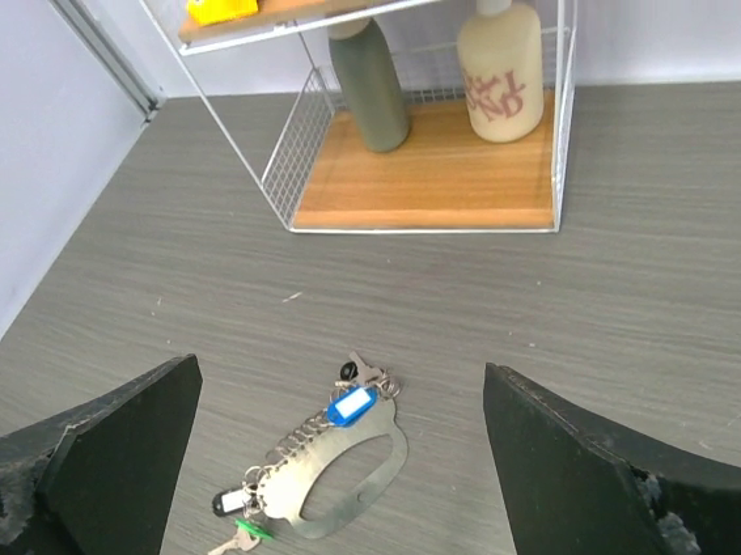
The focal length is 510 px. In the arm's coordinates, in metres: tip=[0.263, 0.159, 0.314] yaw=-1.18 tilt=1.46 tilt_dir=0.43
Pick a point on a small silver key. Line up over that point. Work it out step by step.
Small silver key: at (245, 542)
Going straight down, the gripper lands at: (484, 542)
Gap right in the picture ≈ -0.202 m
Gap up in the picture ≈ 0.010 m
Picture right, in the arm's axes = (cos(yaw), sin(yaw)) = (cos(-1.18), sin(-1.18)) = (0.381, -0.925)
Picture up, in the arm's axes = (-sin(yaw), cos(yaw)) = (0.925, 0.381)
Move = gap right × picture right + gap up × picture up = -0.202 × (0.381, -0.925) + 0.010 × (0.925, 0.381) = (-0.068, 0.191) m
New position = tip + move = (0.263, 0.159) + (-0.068, 0.191) = (0.195, 0.350) m
Distance to move = √((-0.068)² + 0.191²) = 0.203 m
Already lined up (within 0.02 m)? 0.203 ≥ 0.02, so no
